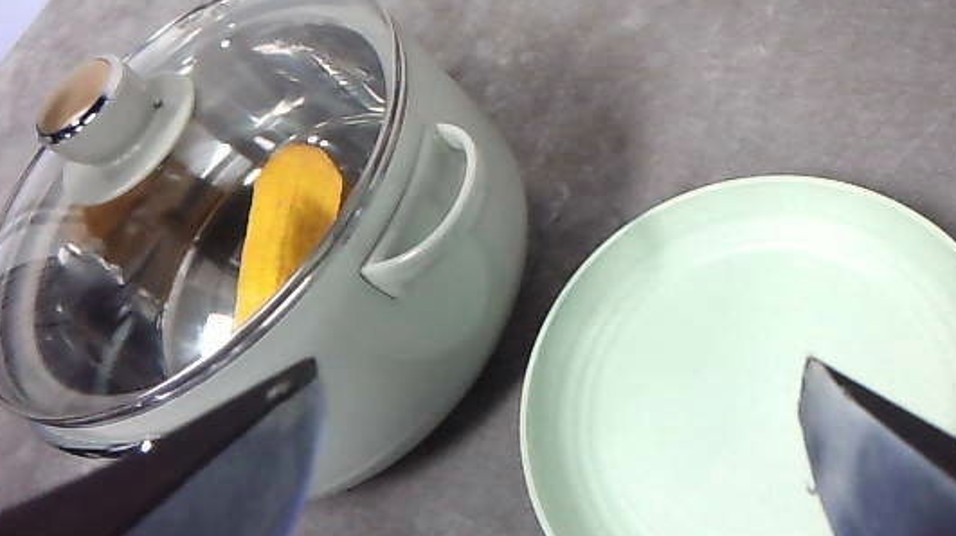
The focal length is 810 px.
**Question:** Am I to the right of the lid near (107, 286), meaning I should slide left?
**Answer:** Yes.

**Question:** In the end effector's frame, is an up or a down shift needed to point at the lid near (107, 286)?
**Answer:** Down.

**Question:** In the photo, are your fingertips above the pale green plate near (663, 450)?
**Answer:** Yes.

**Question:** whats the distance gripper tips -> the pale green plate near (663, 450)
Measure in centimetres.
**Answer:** 23.4 cm.

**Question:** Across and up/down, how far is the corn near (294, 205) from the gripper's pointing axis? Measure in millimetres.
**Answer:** 136 mm to the left; 70 mm down.

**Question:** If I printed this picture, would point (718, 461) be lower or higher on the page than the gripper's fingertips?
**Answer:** Lower.

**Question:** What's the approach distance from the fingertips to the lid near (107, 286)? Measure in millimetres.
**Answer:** 264 mm.

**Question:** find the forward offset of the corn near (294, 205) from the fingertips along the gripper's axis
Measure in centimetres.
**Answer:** 27.4 cm.

